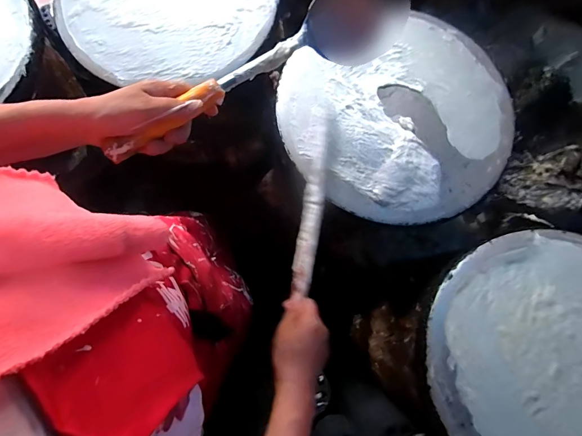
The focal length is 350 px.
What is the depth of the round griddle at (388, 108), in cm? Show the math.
Endpoints: (275, 117), (514, 117)
True span ≈ 38.0 cm
Span in pixels = 514 − 275 = 239 px
Depth = focal length × true span / span in pixels = 350 × 38.0 / 239 = 55.6 cm
